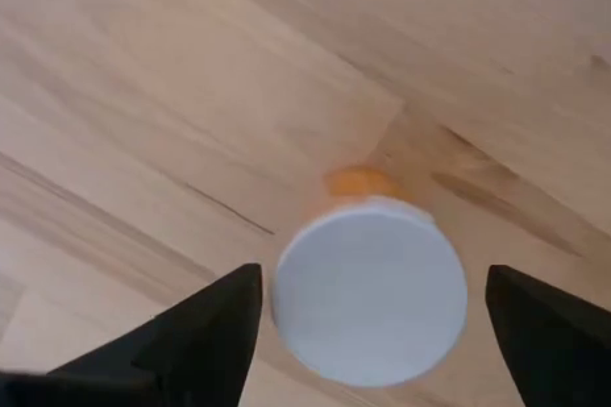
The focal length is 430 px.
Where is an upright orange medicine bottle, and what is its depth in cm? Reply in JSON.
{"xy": [369, 286], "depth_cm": 9.4}
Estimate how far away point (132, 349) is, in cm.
6.3
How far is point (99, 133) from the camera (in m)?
0.153
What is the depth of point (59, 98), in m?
0.150
